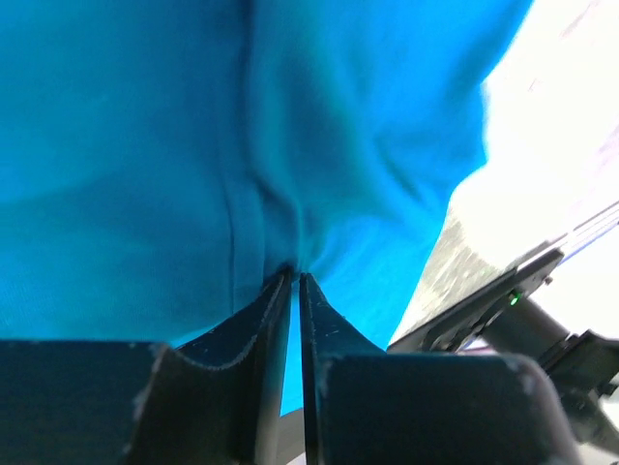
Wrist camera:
### Under 20 cm from the camera, the teal t-shirt at pixel 145,145?
yes

### Under 7.4 cm from the camera, pixel 340,248?
no

### Under 9 cm from the camera, pixel 405,218?
no

### Under 50 cm from the camera, pixel 616,143?
yes

### Under 9 cm from the camera, pixel 269,259?
no

### Under 7.9 cm from the camera, pixel 309,256?
no

